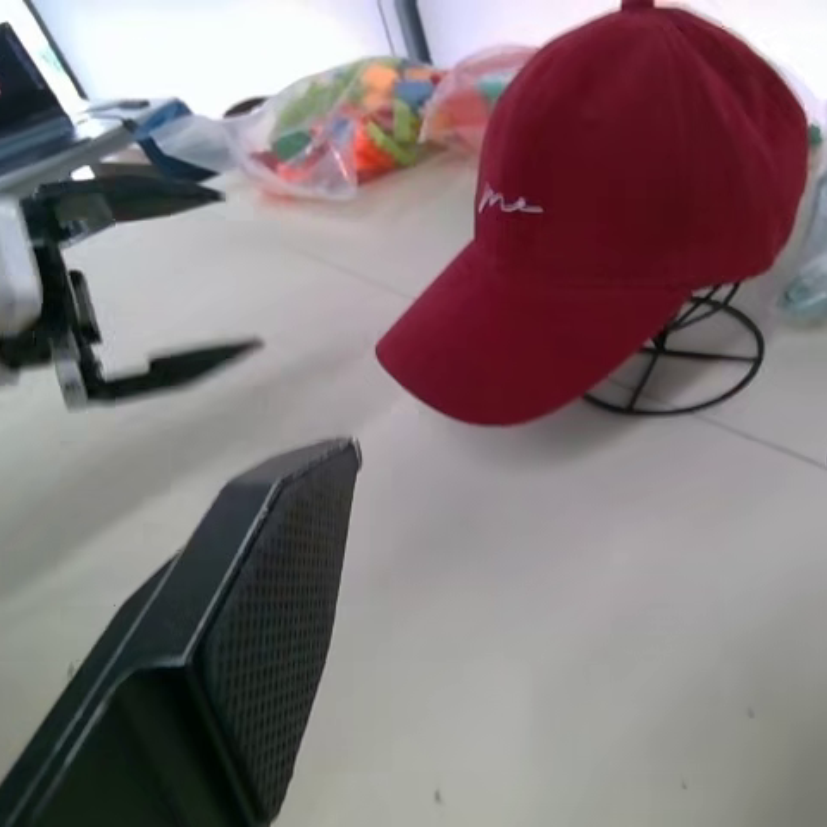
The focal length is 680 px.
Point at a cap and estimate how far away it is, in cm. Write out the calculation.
Location: (645, 162)
Opposite edges: (479, 168), (713, 285)
Size in the image = sqrt((713 - 479)**2 + (285 - 168)**2) = 262 px
Real size ~ 13.3 cm
Distance = focal length * real size / size in the image = 680 * 13.3 / 262 = 34.5 cm
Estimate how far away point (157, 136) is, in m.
0.79
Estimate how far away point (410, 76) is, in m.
0.81
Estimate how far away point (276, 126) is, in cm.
81.6
